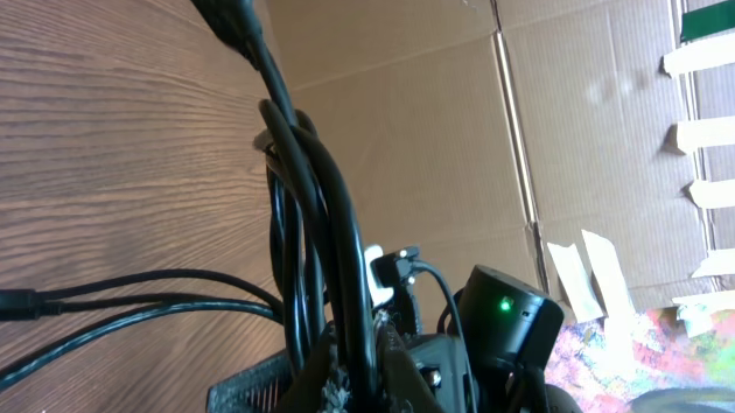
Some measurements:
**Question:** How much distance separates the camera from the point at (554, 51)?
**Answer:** It's roughly 70.7 cm from the lens.

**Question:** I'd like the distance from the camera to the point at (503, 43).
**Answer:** Its depth is about 72.0 cm.

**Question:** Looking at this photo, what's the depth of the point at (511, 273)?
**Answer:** About 78.9 cm from the camera.

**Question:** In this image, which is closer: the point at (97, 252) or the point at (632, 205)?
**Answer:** That would be the point at (97, 252).

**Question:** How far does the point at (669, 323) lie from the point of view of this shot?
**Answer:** 75.2 cm, roughly.

